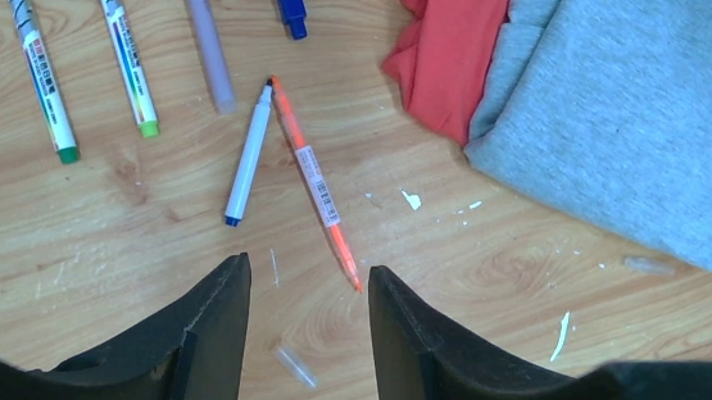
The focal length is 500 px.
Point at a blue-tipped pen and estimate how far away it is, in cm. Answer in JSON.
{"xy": [250, 157], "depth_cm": 28.6}
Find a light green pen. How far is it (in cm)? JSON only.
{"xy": [116, 16], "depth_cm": 27.1}
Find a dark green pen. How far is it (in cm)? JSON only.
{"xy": [31, 36], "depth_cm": 26.4}
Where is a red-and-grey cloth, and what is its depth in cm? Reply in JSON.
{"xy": [583, 62], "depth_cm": 28.8}
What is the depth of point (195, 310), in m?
0.102
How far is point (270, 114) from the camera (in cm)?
29.0
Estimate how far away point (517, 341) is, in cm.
32.3
